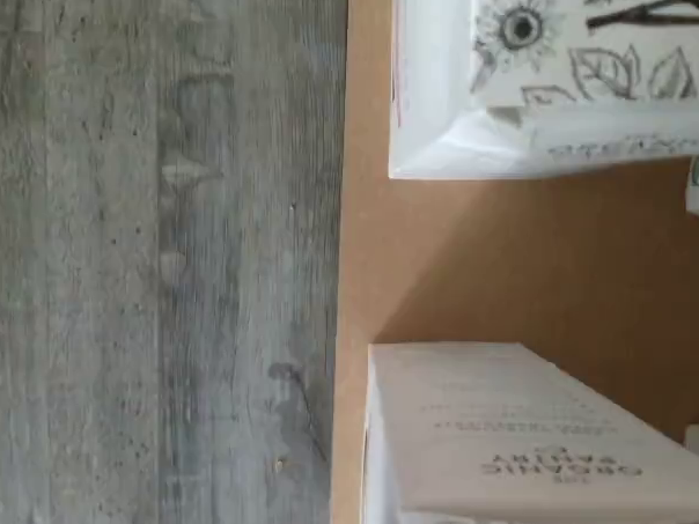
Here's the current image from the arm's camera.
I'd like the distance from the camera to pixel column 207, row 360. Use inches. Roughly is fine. 14
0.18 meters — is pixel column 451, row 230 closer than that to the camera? No.
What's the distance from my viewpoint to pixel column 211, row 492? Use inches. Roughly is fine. 15
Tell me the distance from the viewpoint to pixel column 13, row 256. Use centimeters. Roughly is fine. 36
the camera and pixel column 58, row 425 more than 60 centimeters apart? No.
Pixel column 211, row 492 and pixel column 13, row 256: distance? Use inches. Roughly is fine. 6
